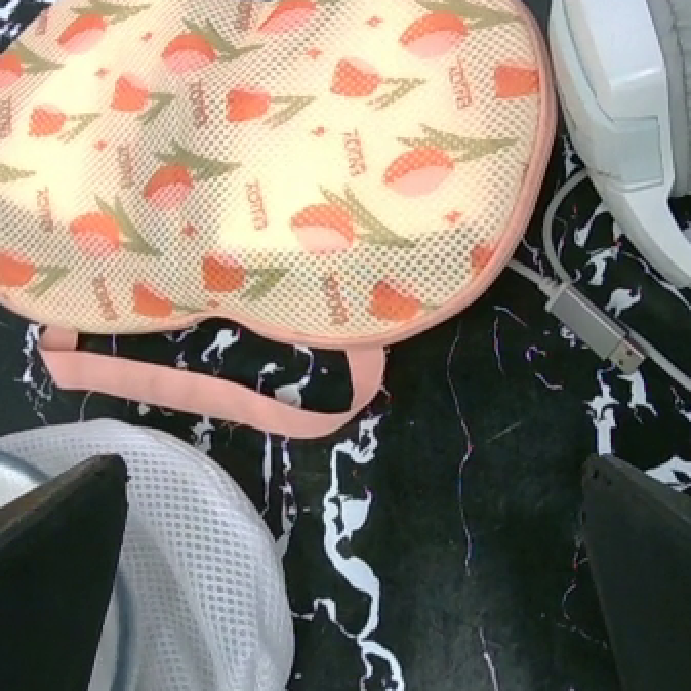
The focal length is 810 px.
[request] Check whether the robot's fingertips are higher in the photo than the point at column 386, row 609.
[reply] yes
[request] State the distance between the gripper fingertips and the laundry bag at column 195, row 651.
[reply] 208mm
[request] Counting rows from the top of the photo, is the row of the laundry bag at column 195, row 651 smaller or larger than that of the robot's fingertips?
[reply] larger
